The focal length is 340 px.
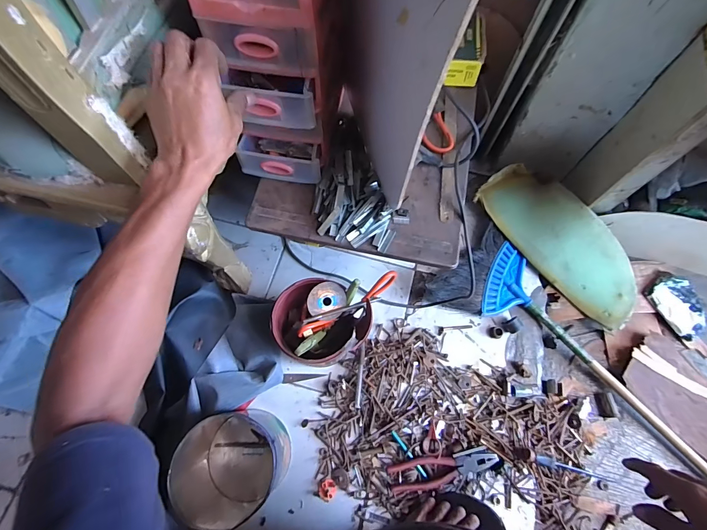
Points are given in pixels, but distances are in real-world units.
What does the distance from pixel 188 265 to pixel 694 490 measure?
747mm

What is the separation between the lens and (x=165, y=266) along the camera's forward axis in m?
0.323

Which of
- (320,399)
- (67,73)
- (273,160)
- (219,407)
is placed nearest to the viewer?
(67,73)

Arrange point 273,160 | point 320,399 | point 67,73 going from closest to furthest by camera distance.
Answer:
point 67,73
point 273,160
point 320,399

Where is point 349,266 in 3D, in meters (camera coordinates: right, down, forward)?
(-0.008, 0.003, 0.763)

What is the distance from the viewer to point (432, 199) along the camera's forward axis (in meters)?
0.555

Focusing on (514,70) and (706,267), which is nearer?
(514,70)

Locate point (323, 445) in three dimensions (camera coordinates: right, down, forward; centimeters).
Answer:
(-5.5, 33.2, 63.0)

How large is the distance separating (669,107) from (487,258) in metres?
0.377

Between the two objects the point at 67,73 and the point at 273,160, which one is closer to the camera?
the point at 67,73

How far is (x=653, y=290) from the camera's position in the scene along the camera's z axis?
0.748 meters

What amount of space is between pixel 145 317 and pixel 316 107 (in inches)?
12.92

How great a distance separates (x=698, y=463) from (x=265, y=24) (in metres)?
0.992

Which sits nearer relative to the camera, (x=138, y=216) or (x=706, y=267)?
(x=138, y=216)

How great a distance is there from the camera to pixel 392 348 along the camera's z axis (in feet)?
2.266

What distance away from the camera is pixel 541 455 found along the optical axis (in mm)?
631

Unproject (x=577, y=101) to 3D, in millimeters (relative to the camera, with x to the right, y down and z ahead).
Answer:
(424, -309, 649)

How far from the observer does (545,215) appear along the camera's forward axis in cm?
74.6

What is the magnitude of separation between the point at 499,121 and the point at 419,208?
0.365 meters

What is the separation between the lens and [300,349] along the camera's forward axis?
0.546 m

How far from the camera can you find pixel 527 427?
25.53 inches

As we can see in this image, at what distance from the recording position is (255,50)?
0.389 metres

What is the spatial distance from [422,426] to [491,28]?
0.779 meters
